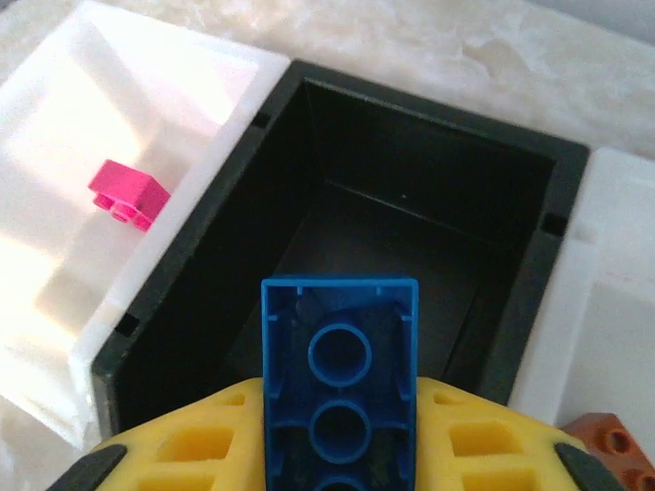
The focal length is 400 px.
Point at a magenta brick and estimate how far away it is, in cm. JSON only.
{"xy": [128, 194], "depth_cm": 20.8}
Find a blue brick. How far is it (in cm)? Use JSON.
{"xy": [340, 368], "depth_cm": 8.0}
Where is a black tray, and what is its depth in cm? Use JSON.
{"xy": [532, 184], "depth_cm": 15.1}
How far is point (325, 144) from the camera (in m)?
0.192
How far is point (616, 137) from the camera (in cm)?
22.6
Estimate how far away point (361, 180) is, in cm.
21.1
